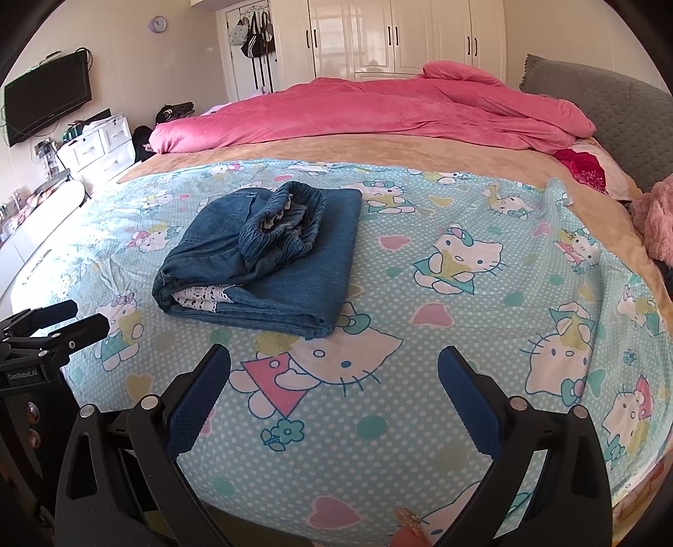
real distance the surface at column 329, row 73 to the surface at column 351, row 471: 113 inches
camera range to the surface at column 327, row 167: 18 inches
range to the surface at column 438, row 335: 7 inches
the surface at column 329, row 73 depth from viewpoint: 79 inches
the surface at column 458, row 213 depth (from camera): 13 inches
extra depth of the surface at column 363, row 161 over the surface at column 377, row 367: 12 inches
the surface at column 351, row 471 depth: 5 inches
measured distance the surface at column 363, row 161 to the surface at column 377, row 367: 17 inches
